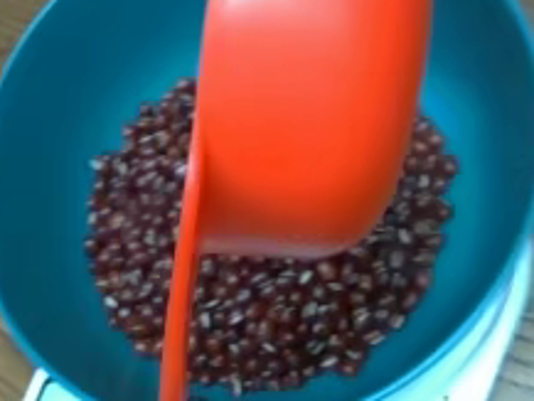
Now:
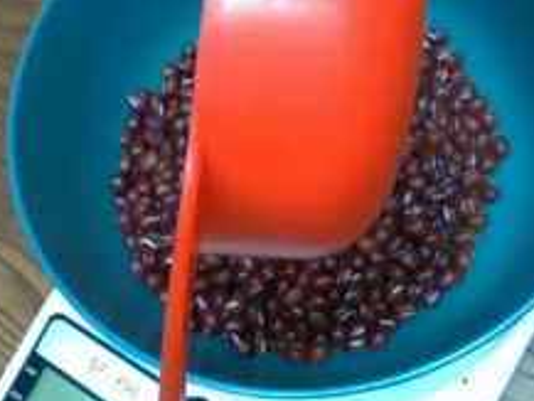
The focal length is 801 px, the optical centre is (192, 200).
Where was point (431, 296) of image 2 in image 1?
[397, 320]
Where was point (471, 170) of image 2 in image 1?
[423, 192]
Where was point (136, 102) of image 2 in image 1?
[99, 164]
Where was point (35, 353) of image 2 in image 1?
out of view
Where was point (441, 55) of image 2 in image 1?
hidden
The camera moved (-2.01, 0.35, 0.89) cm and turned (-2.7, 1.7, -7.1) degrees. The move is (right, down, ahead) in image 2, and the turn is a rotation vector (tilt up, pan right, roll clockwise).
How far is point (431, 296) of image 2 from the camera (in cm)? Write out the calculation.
Same point in image 1: (397, 320)
Lens distortion: small
Corrected for the turn = (397, 320) rotated by (2.7, -1.7, 7.1) degrees = (357, 304)
Disparity in x = 357 - 431 = -74 px
Pixels from centre = 357 - 192 = 165 px
Depth = (focal length * move right - pixels from centre * move ahead) / disparity = (801 * (-2.01) - 165 * 0.89) / (-74) = (-1610.01 - 146.85) / (-74) = -1756.86 / (-74) = 23.7 cm
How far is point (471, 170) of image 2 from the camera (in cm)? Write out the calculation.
Same point in image 1: (423, 192)
Lens distortion: small
Corrected for the turn = (423, 192) rotated by (2.7, -1.7, 7.1) degrees = (399, 181)
Disparity in x = 399 - 471 = -72 px
Pixels from centre = 399 - 192 = 207 px
Depth = (focal length * move right - pixels from centre * move ahead) / disparity = (801 * (-2.01) - 207 * 0.89) / (-72) = (-1610.01 - 184.23) / (-72) = -1794.24 / (-72) = 24.9 cm
